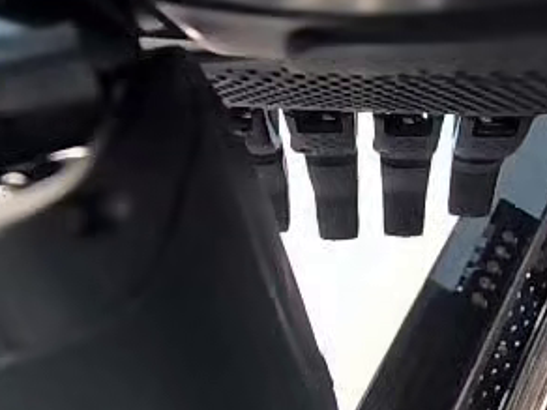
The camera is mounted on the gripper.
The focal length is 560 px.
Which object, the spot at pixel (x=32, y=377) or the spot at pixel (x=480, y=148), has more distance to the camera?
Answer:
the spot at pixel (x=480, y=148)
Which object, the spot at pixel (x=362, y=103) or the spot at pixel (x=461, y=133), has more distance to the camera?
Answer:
the spot at pixel (x=461, y=133)
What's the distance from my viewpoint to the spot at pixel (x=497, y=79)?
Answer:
77 millimeters
